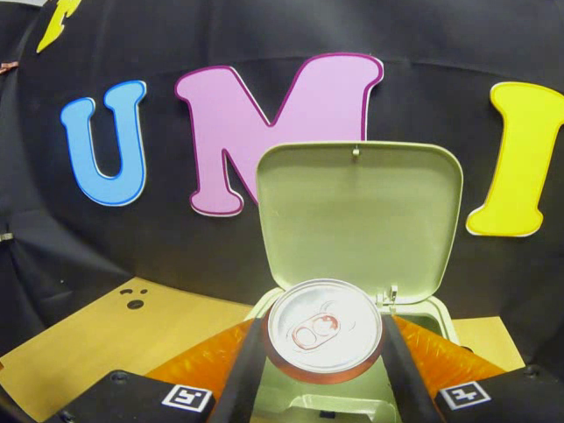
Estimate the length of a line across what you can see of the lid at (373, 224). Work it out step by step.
True size ≈ 19.3 cm
Endpoints: (261, 224), (456, 224)
Size in the image = 456 - 261 = 195 px
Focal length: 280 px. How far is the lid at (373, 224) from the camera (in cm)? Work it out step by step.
Distance = focal length · true size / size in the image = 280 · 19.3 / 195 = 27.7 cm
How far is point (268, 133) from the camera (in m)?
0.406
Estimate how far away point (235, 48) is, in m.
0.367
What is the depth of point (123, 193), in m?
0.505
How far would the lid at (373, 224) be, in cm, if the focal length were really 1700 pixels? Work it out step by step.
Distance = focal length · true size / size in the image = 1700 · 19.3 / 195 = 168.3 cm
